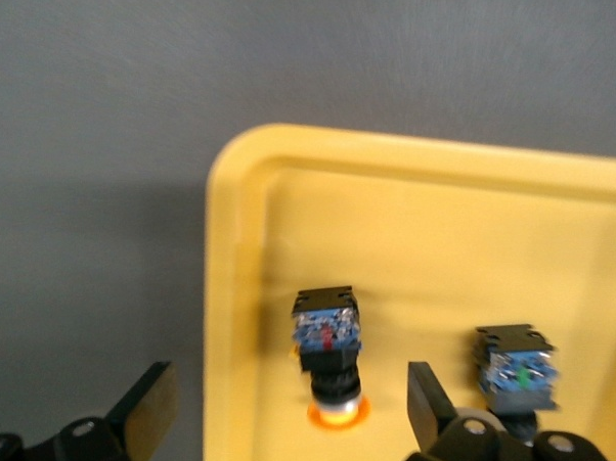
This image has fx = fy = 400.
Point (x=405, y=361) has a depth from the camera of 24.8 centimetres.
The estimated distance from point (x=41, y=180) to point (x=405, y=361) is 24.8 centimetres.
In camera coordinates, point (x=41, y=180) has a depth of 23.5 centimetres.
